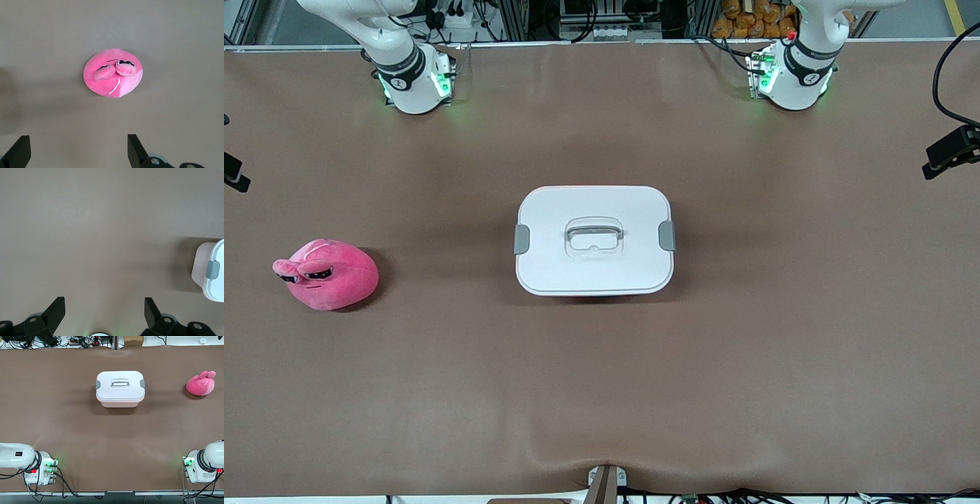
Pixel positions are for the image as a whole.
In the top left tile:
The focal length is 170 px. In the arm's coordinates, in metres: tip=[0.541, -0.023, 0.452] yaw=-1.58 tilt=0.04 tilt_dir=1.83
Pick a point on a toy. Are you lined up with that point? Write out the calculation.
Toy: pixel (113, 72)
Where the gripper would land: (90, 82)
Gap right in the image: about 0.063 m
Gap up in the image: about 0.038 m
Image right, in the arm's axes = (cos(yaw), sin(yaw)) = (cos(-1.58), sin(-1.58)) = (-0.009, -1.000)
Image up, in the arm's axes = (-sin(yaw), cos(yaw)) = (1.000, -0.009)
Move = gap right * image right + gap up * image up = 0.063 * (-0.009, -1.000) + 0.038 * (1.000, -0.009) = (0.037, -0.063) m
New position = tip + move = (0.541, -0.023) + (0.037, -0.063) = (0.578, -0.086) m
Distance to move = sqrt(0.037^2 + (-0.063)^2) = 0.073 m
Lined up (within 0.02 m)? 0.073 >= 0.02, so no
